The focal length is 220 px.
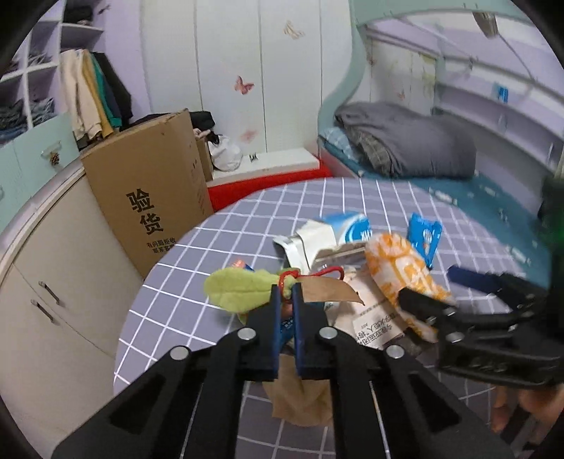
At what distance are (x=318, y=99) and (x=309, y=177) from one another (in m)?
0.597

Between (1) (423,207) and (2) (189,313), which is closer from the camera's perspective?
(2) (189,313)

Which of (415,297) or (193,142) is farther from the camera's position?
(193,142)

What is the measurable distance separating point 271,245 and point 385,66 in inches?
68.17

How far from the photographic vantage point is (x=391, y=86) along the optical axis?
4.059 feet

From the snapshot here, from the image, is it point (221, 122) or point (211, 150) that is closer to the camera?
point (211, 150)

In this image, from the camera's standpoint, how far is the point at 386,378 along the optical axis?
0.055 metres

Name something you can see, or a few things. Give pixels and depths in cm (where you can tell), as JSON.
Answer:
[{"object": "green plush leaf", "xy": [240, 291], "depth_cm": 13.7}, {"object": "red cord", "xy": [329, 269]}, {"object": "grey checked tablecloth", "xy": [197, 268], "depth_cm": 24.6}, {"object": "folded grey blanket", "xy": [405, 141], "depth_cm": 88.2}, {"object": "cardboard box", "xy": [155, 198], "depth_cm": 74.6}, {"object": "brown paper bag", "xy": [328, 291], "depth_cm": 14.2}]

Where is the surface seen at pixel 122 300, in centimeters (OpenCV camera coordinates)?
(-74.9, 30.0, 77.1)

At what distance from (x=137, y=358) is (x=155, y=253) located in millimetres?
885

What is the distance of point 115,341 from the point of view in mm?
626

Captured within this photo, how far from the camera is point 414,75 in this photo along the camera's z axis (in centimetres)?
116.7

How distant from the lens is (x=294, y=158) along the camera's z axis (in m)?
1.304

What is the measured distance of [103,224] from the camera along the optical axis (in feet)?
2.367

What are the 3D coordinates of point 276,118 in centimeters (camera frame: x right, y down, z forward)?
(-4.9, -79.1, 131.1)

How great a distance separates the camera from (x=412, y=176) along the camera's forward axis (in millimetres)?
971

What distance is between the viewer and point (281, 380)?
0.408 feet

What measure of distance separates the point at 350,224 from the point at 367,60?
5.245ft
